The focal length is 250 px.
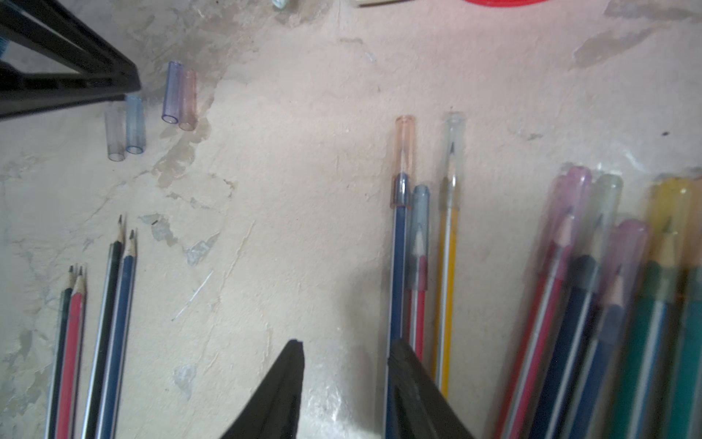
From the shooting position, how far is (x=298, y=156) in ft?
0.514

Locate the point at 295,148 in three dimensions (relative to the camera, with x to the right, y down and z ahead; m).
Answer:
(-0.033, -0.041, 0.158)

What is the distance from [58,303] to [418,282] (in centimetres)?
26.8

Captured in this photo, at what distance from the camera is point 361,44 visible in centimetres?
16.1

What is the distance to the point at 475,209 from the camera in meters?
0.123

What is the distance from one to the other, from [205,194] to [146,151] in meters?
0.075

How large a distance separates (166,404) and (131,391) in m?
0.030

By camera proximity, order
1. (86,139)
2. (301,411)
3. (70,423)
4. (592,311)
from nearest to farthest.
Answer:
1. (592,311)
2. (301,411)
3. (70,423)
4. (86,139)

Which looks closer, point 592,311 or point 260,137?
point 592,311

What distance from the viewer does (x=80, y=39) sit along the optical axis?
129 mm

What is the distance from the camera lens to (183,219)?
17.2 centimetres

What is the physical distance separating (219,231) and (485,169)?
16.1 cm

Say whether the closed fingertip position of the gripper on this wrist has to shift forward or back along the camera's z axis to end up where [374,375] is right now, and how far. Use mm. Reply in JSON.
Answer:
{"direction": "forward", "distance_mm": 26}

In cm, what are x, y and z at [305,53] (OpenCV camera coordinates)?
(-2.9, -10.6, 17.2)

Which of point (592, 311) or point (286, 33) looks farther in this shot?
point (286, 33)

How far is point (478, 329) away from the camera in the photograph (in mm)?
113

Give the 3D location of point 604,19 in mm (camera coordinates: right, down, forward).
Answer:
(131, -94, 125)

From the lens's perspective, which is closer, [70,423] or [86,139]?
[70,423]

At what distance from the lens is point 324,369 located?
12.7 centimetres

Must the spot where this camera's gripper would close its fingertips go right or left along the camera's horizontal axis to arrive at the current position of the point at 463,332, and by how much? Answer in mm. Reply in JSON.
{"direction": "right", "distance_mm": 54}

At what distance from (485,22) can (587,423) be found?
0.184 m

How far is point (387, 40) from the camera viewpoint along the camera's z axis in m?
0.156

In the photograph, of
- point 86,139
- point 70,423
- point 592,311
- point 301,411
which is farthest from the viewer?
point 86,139

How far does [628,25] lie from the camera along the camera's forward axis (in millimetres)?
122

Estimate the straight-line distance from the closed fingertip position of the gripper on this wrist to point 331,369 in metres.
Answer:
0.039

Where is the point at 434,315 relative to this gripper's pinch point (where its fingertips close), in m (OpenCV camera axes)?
(0.041, -0.008, 0.022)

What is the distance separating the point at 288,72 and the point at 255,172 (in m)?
0.070
